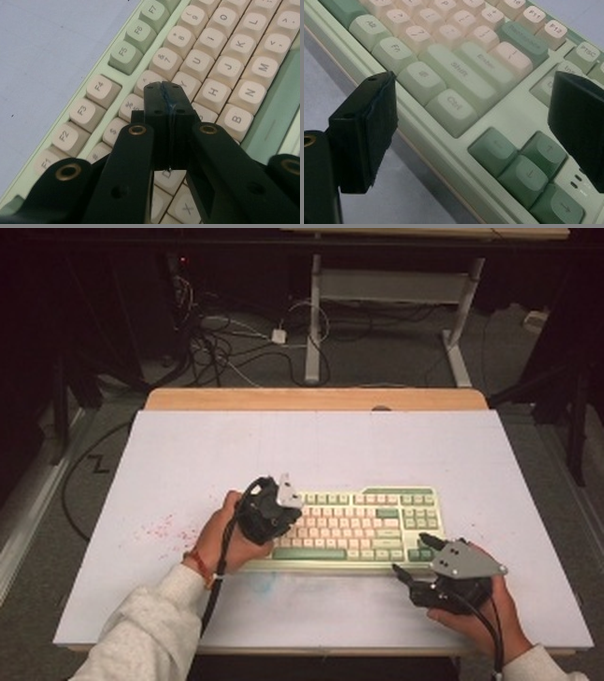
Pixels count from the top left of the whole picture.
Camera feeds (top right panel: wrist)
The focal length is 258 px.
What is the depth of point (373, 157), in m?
0.07
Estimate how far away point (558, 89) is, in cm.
9.5
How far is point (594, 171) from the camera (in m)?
0.08
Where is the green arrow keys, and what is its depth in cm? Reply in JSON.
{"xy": [522, 162], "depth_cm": 11.8}
